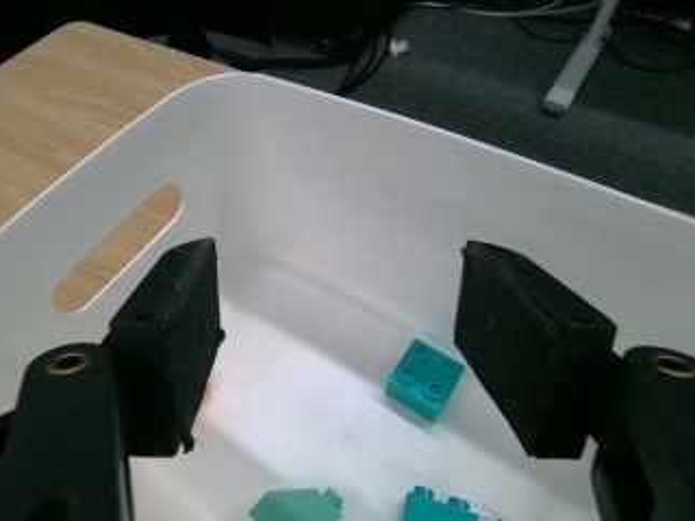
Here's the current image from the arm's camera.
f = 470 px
### With the gripper opened to 53 millimetres, will the teal block at column 424, row 376 fit between the fingers?
Yes.

### What's the distance from my viewpoint to the teal block at column 424, row 376?
255 millimetres.

### So how far away from us is the white bin at column 342, row 196 in this picture?
245 millimetres.

